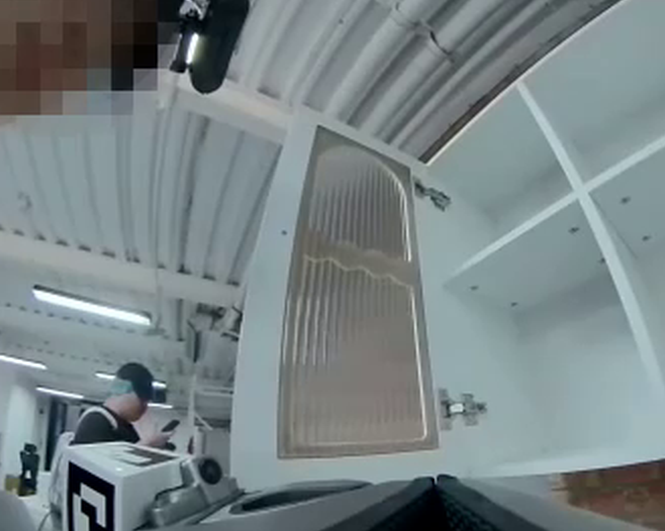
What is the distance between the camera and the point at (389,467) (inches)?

~12.1 in

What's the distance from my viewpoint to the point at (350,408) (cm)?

~33.8 cm

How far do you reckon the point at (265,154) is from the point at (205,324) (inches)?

~90.0 in

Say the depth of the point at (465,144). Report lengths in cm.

~61.5 cm

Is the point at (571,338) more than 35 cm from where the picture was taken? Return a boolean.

True

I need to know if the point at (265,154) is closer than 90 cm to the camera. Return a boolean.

False

